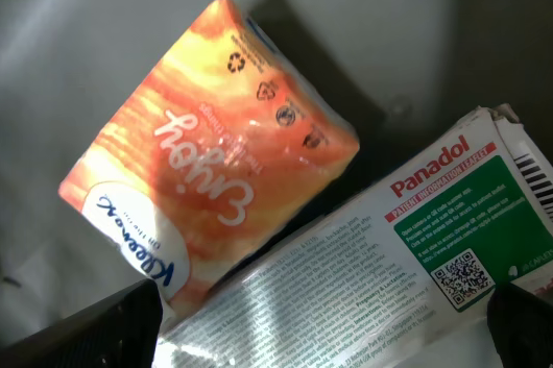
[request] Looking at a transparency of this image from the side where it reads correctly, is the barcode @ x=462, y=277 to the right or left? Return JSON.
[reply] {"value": "right"}
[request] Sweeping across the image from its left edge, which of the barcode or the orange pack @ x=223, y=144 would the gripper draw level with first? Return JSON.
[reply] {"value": "the orange pack"}
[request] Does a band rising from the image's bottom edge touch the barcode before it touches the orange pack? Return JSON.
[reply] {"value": "yes"}
